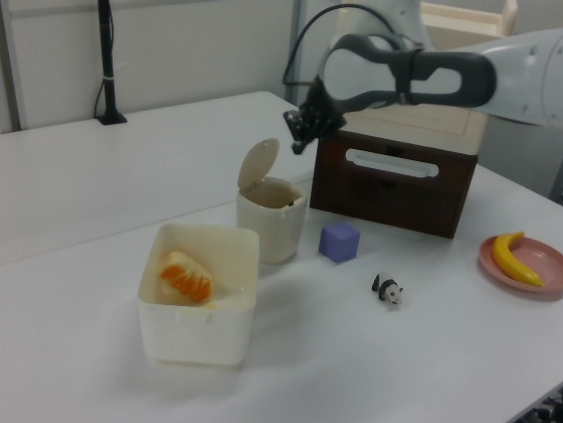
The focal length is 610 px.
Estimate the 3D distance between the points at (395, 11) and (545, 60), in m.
0.262
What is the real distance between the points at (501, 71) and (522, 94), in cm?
3.5
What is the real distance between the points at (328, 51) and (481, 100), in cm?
32.5
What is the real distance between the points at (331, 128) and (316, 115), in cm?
6.3
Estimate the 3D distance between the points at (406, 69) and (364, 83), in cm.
6.5
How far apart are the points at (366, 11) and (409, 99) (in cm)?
19.1
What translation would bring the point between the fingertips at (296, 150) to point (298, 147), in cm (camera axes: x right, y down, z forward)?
0.3, -0.3, -1.8
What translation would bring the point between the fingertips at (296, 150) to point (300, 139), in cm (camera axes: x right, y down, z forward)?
0.6, -1.4, -3.9
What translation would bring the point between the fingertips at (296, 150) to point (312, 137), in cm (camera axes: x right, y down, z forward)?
2.8, -1.7, -4.1
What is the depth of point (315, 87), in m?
1.007
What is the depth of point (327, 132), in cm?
110.4
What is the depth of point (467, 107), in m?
0.726
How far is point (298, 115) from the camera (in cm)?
104.2
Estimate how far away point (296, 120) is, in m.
1.053
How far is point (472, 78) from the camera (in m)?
0.700
